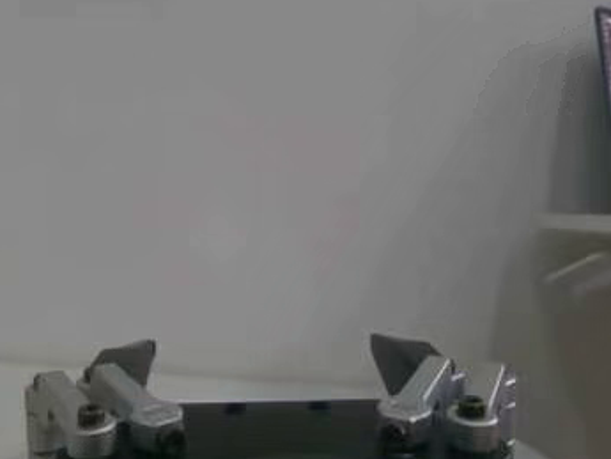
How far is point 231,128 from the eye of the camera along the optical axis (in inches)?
24.65

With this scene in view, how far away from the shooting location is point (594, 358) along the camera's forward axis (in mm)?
806

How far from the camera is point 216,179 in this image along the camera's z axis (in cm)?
62.5

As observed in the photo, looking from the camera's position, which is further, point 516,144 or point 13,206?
point 516,144

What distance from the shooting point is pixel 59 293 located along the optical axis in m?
0.579

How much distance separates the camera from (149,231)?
1.985ft

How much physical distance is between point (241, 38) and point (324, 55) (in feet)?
0.317

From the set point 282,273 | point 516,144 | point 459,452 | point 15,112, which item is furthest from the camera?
point 516,144

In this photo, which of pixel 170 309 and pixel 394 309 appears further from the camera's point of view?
pixel 394 309

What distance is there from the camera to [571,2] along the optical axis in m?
0.764

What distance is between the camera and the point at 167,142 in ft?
1.983

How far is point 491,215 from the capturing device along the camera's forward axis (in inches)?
29.34

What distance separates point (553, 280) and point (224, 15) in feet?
1.611

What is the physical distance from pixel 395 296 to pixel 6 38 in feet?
1.662

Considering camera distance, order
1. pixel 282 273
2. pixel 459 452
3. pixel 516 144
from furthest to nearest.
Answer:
1. pixel 516 144
2. pixel 282 273
3. pixel 459 452

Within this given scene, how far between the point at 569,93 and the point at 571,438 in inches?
17.68

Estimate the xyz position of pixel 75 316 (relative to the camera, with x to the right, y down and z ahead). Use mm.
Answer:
(-239, 90, 585)

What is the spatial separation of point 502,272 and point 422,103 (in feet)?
0.767

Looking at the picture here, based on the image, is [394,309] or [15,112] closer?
[15,112]

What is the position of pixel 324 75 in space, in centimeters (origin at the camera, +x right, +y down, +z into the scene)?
(2.0, -17.2, 65.7)

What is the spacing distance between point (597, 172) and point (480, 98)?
0.200 metres

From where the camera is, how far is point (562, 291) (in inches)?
31.02

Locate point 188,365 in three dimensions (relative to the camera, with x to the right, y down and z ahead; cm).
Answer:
(-12.7, 14.7, 62.3)
